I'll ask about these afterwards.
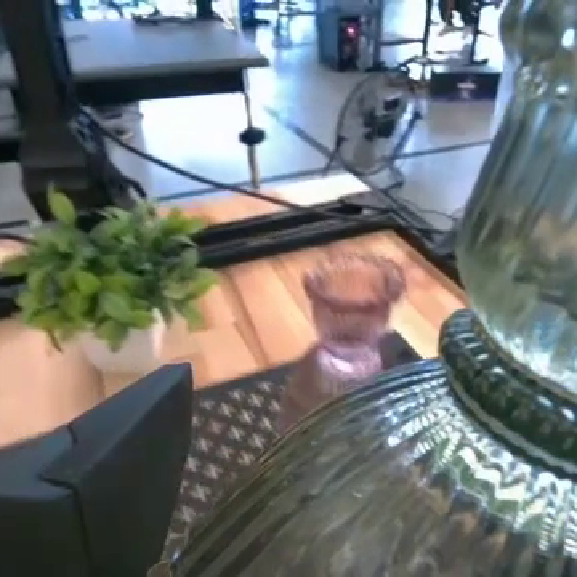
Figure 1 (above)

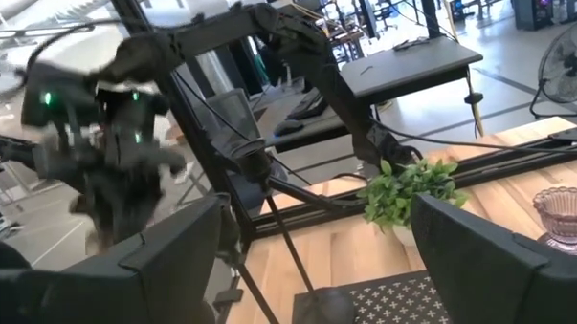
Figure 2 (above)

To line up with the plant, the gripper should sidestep right.
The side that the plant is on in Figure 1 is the left.
